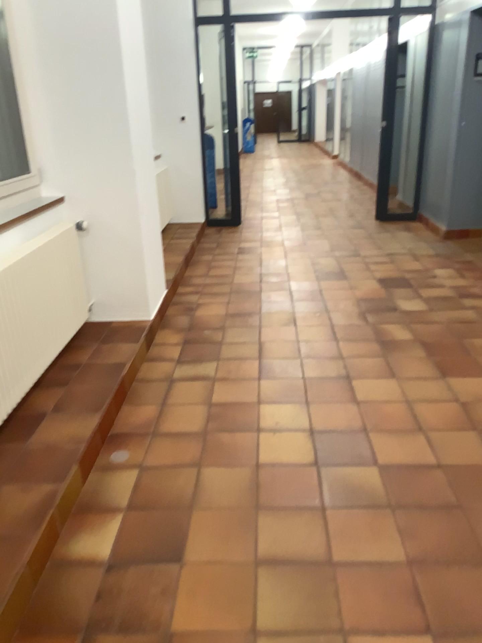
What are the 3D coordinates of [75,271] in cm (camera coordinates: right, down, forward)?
(-100, -26, 321)

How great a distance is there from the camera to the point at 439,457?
2244mm

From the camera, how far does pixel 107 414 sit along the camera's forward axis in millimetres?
2545

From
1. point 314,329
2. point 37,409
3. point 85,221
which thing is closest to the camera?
point 37,409

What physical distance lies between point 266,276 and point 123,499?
2877 mm

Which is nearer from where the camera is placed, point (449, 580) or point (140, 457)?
point (449, 580)

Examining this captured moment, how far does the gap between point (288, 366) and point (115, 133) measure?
5.60 ft

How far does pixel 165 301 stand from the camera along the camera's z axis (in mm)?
4121

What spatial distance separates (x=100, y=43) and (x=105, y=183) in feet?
2.52

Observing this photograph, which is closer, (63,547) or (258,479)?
(63,547)

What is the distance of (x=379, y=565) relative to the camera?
173cm

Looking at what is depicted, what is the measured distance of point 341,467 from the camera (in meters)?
2.20

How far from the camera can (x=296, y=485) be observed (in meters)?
2.11

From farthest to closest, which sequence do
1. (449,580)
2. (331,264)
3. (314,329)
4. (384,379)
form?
1. (331,264)
2. (314,329)
3. (384,379)
4. (449,580)

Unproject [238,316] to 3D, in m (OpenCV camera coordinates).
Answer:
(-0.01, 0.01, 3.82)

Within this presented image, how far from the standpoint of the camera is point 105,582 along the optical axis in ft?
5.57

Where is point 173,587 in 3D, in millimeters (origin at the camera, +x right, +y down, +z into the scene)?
(-210, 859, 1669)

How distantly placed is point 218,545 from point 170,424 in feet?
2.64

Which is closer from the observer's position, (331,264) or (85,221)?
(85,221)

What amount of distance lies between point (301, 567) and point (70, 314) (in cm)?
198

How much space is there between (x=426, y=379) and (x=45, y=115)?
2633 millimetres

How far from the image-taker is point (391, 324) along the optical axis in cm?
360

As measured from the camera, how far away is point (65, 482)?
2.00 metres
